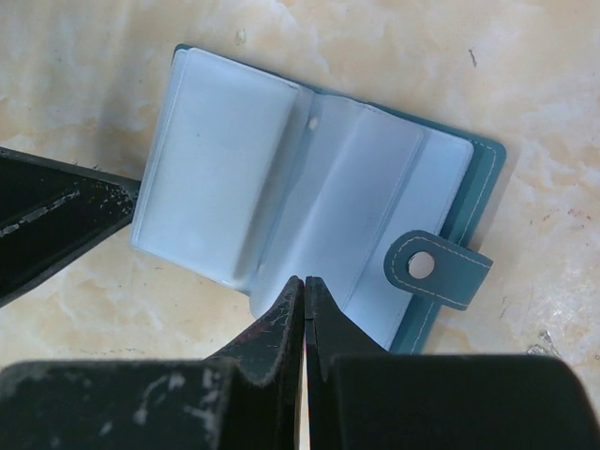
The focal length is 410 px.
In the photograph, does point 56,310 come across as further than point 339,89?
Yes

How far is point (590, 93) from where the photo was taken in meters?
0.14

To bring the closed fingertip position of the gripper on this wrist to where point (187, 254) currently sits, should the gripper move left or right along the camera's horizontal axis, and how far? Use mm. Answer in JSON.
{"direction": "left", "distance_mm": 55}

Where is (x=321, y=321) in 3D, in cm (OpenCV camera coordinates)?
(0.5, 2.3, 9.9)

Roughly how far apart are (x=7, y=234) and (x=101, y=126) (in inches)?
3.54

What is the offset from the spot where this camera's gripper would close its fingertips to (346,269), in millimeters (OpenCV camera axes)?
(16, -4, 10)

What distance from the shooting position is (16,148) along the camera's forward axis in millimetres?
257

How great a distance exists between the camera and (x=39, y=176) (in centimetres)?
17.1

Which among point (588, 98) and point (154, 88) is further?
point (154, 88)

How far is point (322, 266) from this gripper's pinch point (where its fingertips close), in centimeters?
1.4

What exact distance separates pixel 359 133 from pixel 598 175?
0.295ft

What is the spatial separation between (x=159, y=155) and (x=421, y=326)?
0.14 metres

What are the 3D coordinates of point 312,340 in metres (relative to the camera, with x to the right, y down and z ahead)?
(0.003, 0.025, 0.088)

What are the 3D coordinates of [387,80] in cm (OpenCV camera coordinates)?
(3.7, -6.1, 17.0)

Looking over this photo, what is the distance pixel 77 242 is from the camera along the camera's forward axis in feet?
0.59

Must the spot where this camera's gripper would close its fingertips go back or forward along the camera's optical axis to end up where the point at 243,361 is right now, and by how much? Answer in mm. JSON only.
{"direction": "back", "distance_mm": 74}

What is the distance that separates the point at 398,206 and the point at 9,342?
10.85 inches

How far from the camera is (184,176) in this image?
18.6 centimetres

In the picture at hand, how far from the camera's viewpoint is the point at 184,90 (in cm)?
17.9

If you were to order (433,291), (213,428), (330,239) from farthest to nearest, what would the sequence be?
(330,239)
(433,291)
(213,428)

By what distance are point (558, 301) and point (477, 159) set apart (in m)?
0.06

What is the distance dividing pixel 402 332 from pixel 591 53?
126 mm

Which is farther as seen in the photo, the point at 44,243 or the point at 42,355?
the point at 42,355

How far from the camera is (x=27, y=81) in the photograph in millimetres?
248

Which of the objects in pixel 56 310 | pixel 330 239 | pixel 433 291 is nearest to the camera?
pixel 433 291

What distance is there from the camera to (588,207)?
5.74 inches

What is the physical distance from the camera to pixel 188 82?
17.8 centimetres
